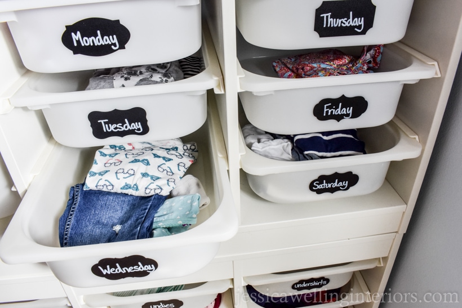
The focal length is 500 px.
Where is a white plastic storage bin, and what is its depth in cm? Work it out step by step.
Position in the image: (120, 105)
Edge pixels: (13, 105), (220, 85)
Span in the image = √((220 − 13)² + (105 − 85)²) = 208 px
True span ≈ 38.5 cm
Depth = focal length × true span / span in the image = 500 × 38.5 / 208 = 92.5 cm
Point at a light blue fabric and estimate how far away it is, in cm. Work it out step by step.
Position in the image: (176, 215)
Edge pixels: (152, 233), (200, 197)
Span in the image = √((200 − 152)² + (233 − 197)²) = 60 px
True span ≈ 11.5 cm
Depth = focal length × true span / span in the image = 500 × 11.5 / 60 = 95.8 cm
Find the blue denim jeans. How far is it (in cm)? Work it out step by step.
Position in the image: (106, 217)
Edge pixels: (59, 222), (156, 211)
Span in the image = √((156 − 59)² + (222 − 211)²) = 98 px
True span ≈ 19.1 cm
Depth = focal length × true span / span in the image = 500 × 19.1 / 98 = 97.4 cm
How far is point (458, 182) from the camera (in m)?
1.00
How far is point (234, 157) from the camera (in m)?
0.99
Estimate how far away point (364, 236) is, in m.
1.16
